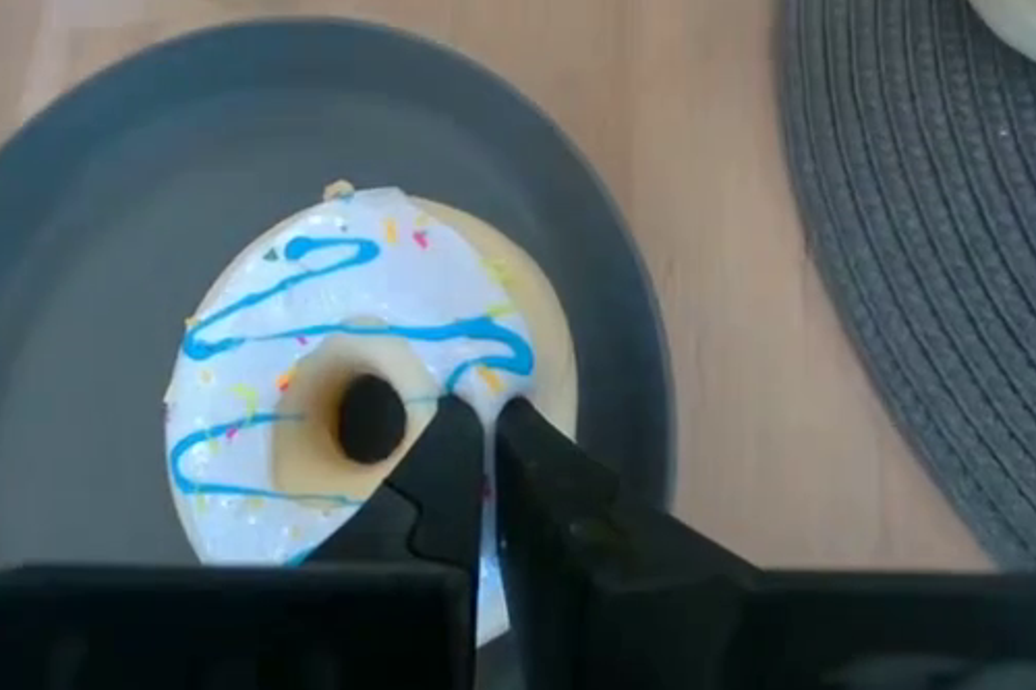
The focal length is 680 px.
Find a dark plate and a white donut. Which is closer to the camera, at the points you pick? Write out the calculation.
Dark plate: pixel (9, 475), depth ≈ 17.6 cm
White donut: pixel (363, 291), depth ≈ 11.5 cm
Comparison: 11.5 < 17.6
Closer: white donut
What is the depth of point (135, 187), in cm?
18.7
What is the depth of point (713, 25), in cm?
15.8
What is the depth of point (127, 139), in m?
0.187
